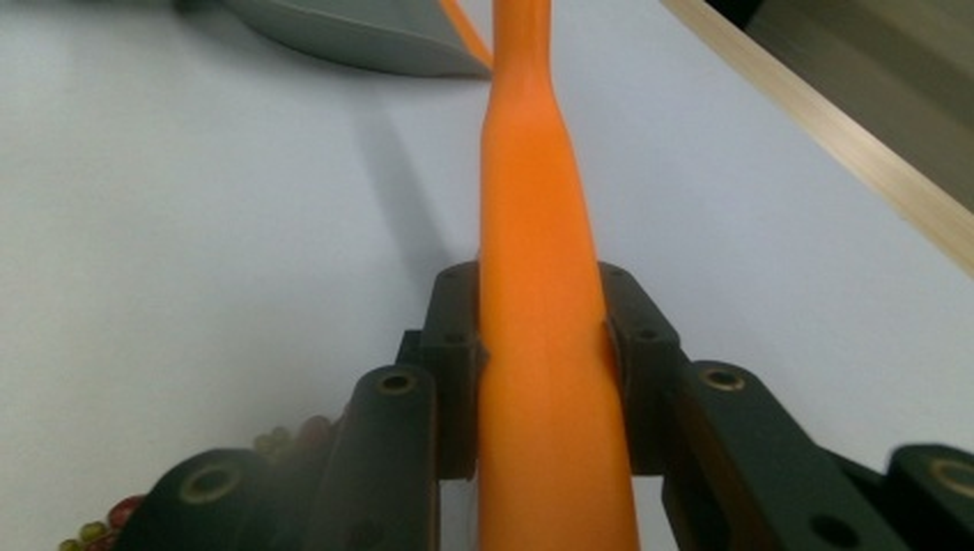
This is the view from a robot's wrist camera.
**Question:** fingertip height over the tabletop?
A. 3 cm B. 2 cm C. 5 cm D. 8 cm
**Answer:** C. 5 cm

